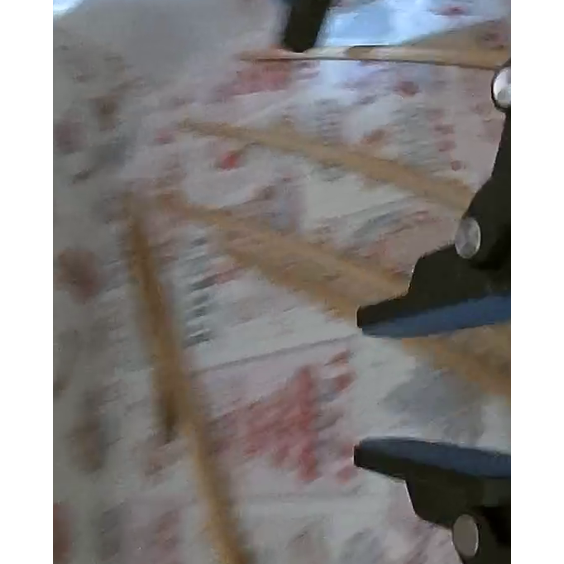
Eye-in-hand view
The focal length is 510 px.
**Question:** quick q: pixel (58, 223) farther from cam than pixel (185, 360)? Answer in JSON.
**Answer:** {"estimate": true}

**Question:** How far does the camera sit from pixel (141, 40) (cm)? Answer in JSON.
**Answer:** {"estimate_cm": 25.5}

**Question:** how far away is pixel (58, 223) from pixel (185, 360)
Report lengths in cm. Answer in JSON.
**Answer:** {"estimate_cm": 10.8}

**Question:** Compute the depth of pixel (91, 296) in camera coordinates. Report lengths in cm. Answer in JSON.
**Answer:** {"estimate_cm": 25.2}

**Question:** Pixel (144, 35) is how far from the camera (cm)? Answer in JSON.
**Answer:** {"estimate_cm": 25.2}

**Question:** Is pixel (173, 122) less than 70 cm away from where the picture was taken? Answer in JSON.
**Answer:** {"estimate": true}

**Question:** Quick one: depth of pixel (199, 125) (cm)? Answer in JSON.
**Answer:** {"estimate_cm": 26.1}

